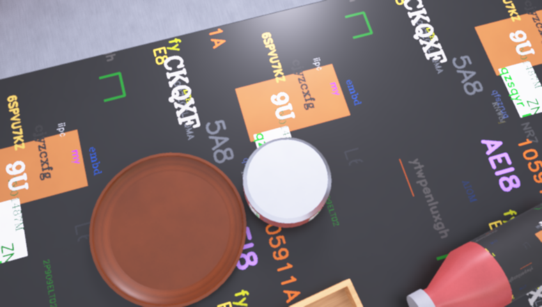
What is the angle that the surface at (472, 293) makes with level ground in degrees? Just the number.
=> 28
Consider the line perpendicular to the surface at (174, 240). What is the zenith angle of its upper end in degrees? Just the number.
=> 0
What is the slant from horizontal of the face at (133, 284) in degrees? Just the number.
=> 21
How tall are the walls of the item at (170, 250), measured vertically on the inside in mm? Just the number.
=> 8
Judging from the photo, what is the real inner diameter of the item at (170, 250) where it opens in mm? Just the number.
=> 146
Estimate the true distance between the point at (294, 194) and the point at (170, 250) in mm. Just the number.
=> 133
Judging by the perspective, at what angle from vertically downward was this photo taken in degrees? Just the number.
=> 17
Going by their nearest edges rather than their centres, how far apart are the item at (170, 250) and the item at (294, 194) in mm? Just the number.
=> 5
